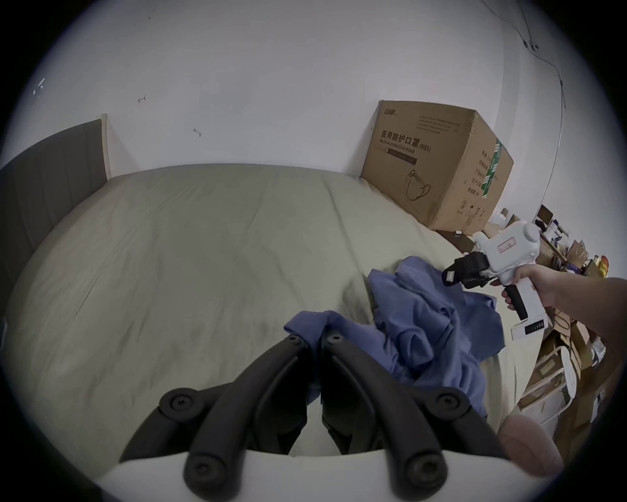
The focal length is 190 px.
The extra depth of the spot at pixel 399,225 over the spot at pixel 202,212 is 16.2 cm.
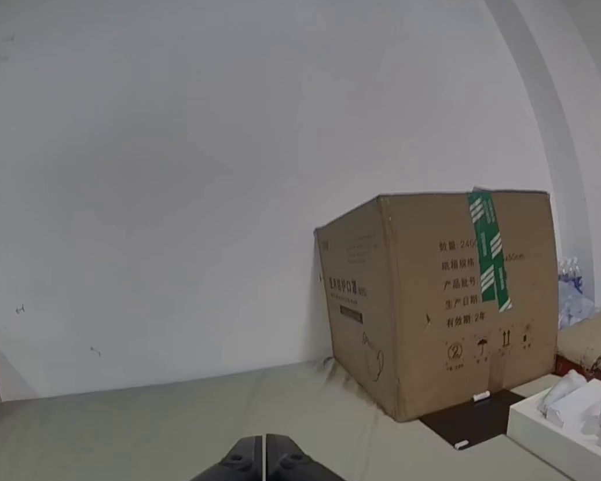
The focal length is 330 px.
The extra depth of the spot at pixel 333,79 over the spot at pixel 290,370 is 24.3 cm.
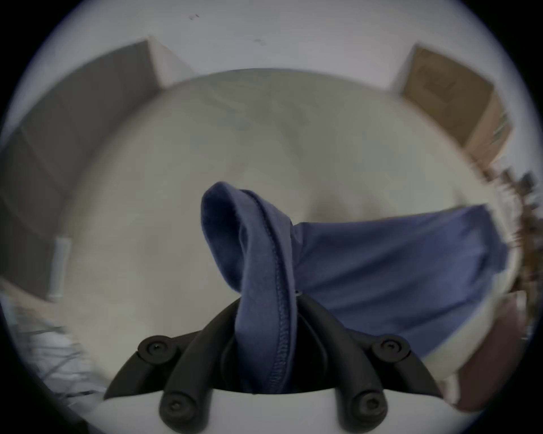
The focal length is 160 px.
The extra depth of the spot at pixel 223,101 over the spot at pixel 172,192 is 15.9 cm.
